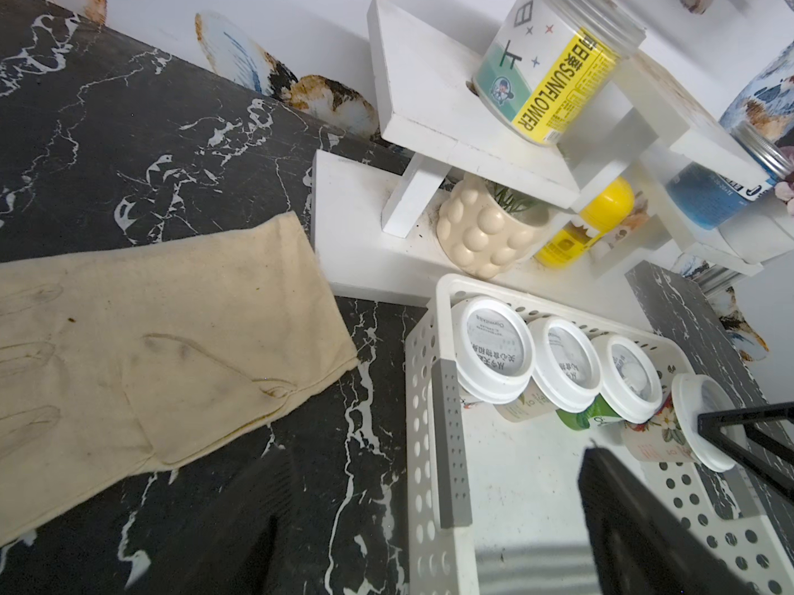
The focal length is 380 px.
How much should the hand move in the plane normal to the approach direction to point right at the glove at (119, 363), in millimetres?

171 millimeters to the left; 48 millimeters down

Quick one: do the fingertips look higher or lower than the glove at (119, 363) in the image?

lower

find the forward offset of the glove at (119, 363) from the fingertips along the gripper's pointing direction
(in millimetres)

91 millimeters

